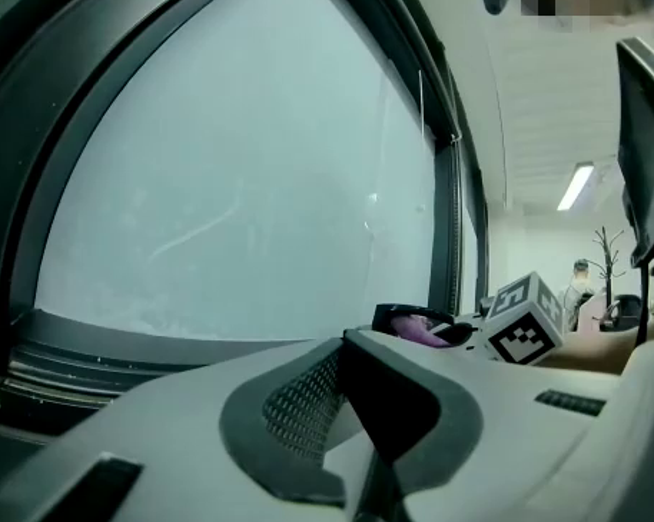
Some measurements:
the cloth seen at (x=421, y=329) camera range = 29 centimeters
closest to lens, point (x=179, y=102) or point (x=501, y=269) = point (x=179, y=102)
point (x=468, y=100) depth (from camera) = 122 centimeters
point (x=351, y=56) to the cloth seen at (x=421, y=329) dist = 53 centimeters
